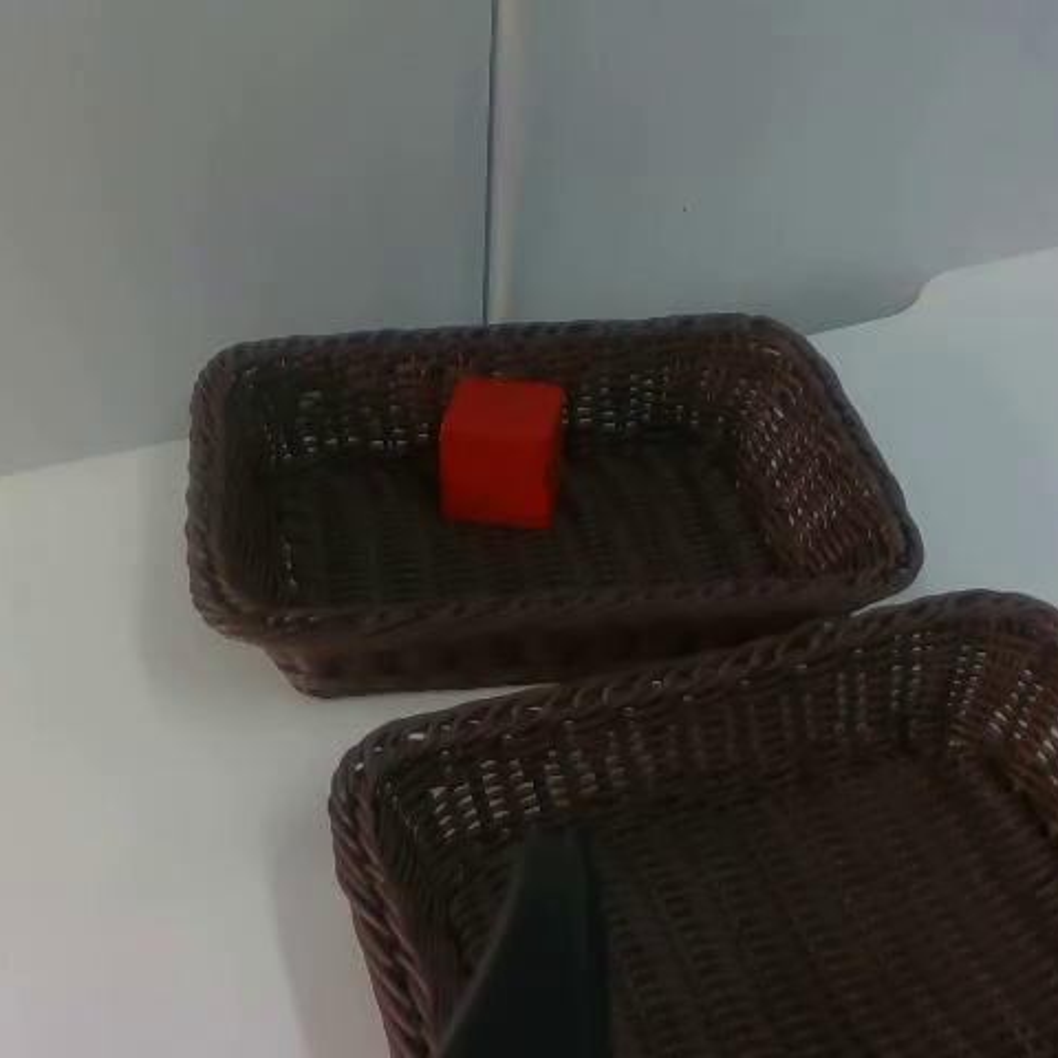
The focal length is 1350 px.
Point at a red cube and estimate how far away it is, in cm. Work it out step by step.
Pixel: (501, 435)
Opposite edges: (495, 523), (505, 382)
Size in the image = √((505 − 495)² + (523 − 382)²) = 141 px
Actual size ≈ 6.4 cm
Depth = focal length × actual size ÷ size in the image = 1350 × 6.4 ÷ 141 = 61.3 cm
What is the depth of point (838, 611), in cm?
52.5
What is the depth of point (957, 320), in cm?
77.7
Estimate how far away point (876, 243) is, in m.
0.777
